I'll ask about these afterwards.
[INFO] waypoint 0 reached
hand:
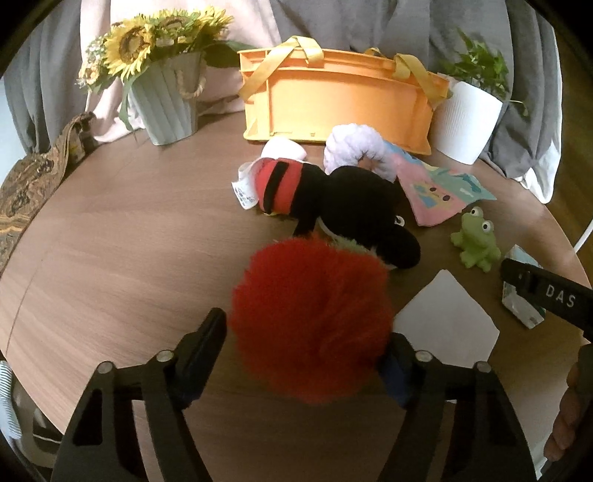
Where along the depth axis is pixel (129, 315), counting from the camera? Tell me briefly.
0.133 metres.
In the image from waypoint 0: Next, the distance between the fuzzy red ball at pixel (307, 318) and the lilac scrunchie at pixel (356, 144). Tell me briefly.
Around 0.157 metres.
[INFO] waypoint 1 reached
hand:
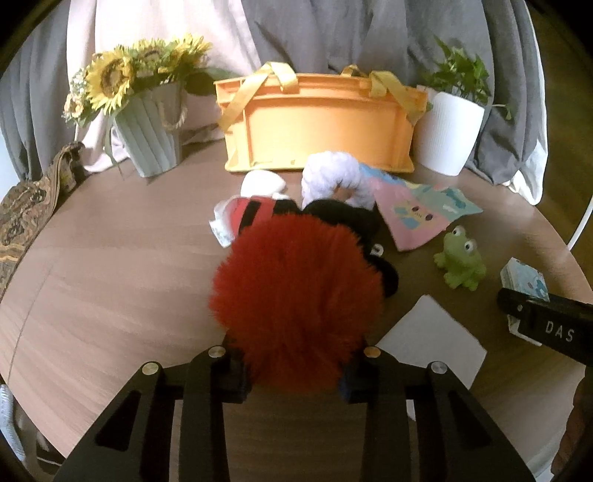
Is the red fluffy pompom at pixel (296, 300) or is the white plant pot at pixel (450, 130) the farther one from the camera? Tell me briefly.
The white plant pot is the farther one.
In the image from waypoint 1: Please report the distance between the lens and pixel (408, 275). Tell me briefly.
About 0.180 metres from the camera.
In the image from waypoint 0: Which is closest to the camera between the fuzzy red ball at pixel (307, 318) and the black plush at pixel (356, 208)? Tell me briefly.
Closer: the fuzzy red ball
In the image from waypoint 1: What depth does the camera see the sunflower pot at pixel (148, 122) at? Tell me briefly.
Around 0.270 metres.
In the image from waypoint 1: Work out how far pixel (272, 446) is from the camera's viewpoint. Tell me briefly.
That's 0.095 metres.
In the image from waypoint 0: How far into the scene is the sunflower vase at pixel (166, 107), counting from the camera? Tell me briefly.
The camera is 0.280 metres from the sunflower vase at pixel (166, 107).
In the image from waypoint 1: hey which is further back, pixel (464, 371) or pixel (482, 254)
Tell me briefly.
The farther one is pixel (482, 254).
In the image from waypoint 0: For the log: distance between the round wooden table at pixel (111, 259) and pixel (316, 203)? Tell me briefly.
Around 0.194 metres.
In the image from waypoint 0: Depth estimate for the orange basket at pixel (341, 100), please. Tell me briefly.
Approximately 0.251 metres.
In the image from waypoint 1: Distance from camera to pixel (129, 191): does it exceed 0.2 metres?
Yes.
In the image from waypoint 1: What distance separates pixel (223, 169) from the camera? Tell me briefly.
0.338 metres from the camera.
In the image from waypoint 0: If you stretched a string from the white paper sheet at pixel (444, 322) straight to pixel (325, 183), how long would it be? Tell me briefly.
About 0.129 metres apart.
